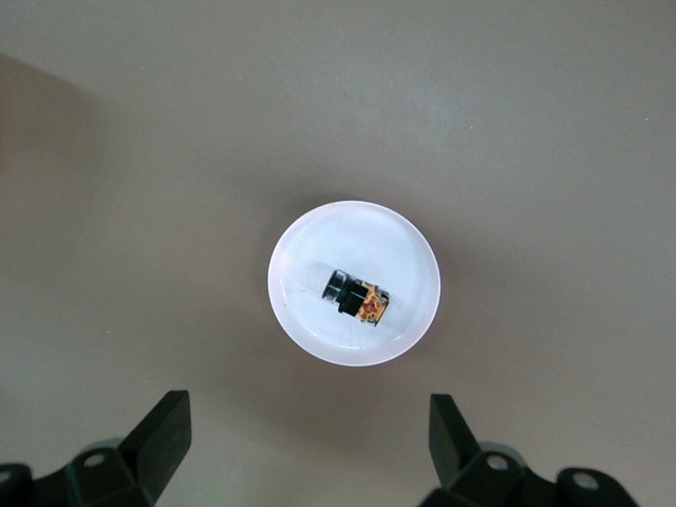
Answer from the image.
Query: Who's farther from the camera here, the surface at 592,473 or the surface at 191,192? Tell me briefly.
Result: Looks like the surface at 191,192.
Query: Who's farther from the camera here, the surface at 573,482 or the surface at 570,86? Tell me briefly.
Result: Looks like the surface at 570,86.
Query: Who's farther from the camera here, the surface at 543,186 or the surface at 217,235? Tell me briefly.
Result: Looks like the surface at 217,235.
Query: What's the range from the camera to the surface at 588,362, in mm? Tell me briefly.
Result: Estimated at 425 millimetres.
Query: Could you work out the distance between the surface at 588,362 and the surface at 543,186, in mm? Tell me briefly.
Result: 192 millimetres
